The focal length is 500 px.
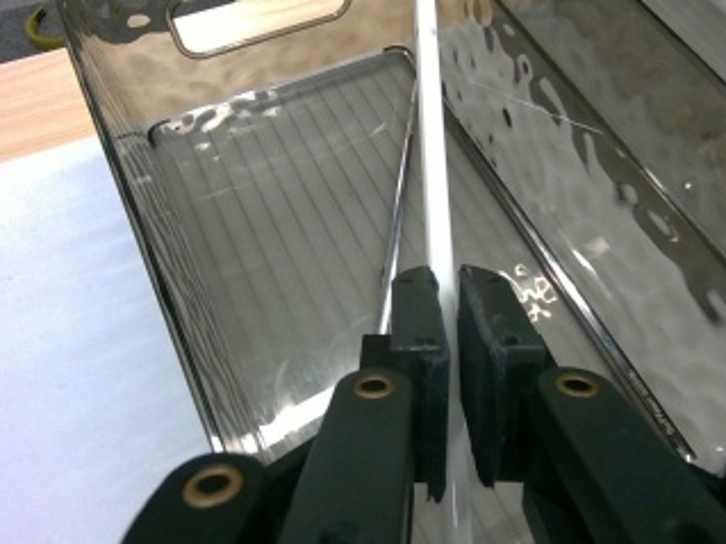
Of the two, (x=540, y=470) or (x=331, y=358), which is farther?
(x=331, y=358)

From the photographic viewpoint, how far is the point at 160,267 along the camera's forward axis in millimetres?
143

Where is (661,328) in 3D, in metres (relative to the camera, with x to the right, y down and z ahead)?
(0.111, 0.021, 0.175)

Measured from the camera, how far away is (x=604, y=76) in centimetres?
22.0

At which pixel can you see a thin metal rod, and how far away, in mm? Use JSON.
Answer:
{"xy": [399, 217], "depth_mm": 231}

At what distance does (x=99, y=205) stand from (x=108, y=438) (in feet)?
0.355

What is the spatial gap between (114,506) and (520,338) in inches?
6.90

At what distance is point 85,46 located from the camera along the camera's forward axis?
197 millimetres

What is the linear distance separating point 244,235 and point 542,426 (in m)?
0.187

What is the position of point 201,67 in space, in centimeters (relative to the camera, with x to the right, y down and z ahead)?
(-7.8, -9.9, 24.6)

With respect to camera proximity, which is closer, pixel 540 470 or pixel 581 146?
pixel 540 470

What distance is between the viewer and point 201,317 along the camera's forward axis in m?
0.176

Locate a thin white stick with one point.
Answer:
(431, 137)

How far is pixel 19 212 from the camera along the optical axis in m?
0.241

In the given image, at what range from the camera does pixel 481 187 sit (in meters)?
0.240

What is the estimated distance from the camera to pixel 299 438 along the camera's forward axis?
19.1 cm

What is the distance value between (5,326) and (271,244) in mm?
113

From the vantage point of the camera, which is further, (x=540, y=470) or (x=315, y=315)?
(x=315, y=315)

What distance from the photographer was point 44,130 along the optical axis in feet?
0.937
